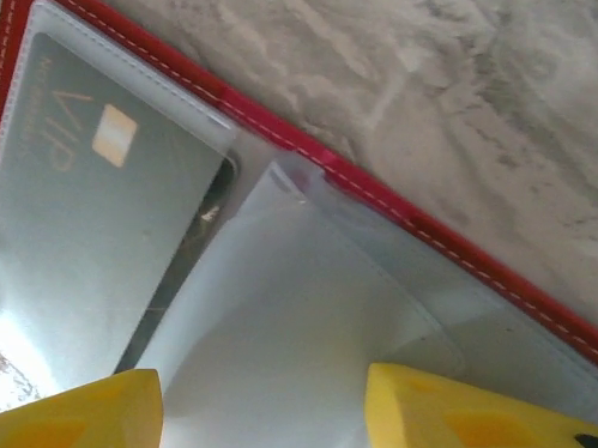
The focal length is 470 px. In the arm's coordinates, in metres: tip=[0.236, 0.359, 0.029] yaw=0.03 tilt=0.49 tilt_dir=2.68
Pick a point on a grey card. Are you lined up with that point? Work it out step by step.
Grey card: at (102, 205)
Going straight down, the gripper lands at: (280, 367)
Gap right in the picture ≈ -0.049 m
Gap up in the picture ≈ 0.031 m
Picture right, in the arm's axes = (cos(yaw), sin(yaw)) = (cos(0.03), sin(0.03)) = (1.000, 0.030)
Picture up, in the arm's axes = (-sin(yaw), cos(yaw)) = (-0.030, 1.000)
Move = gap right * picture right + gap up * picture up = -0.049 * (1.000, 0.030) + 0.031 * (-0.030, 1.000) = (-0.050, 0.030) m
New position = tip + move = (0.236, 0.359) + (-0.050, 0.030) = (0.186, 0.389) m
Distance to move = sqrt((-0.050)^2 + 0.030^2) = 0.058 m
Lined up (within 0.02 m)? 0.058 >= 0.02, so no
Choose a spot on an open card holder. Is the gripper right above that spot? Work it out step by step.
Open card holder: at (10, 55)
Going straight down, the gripper lands at: (280, 367)
Gap right in the picture ≈ -0.074 m
Gap up in the picture ≈ 0.069 m
Picture right, in the arm's axes = (cos(yaw), sin(yaw)) = (cos(0.03), sin(0.03)) = (1.000, 0.030)
Picture up, in the arm's axes = (-sin(yaw), cos(yaw)) = (-0.030, 1.000)
Move = gap right * picture right + gap up * picture up = -0.074 * (1.000, 0.030) + 0.069 * (-0.030, 1.000) = (-0.076, 0.067) m
New position = tip + move = (0.236, 0.359) + (-0.076, 0.067) = (0.160, 0.426) m
Distance to move = sqrt((-0.076)^2 + 0.067^2) = 0.101 m
Lined up (within 0.02 m)? 0.101 >= 0.02, so no
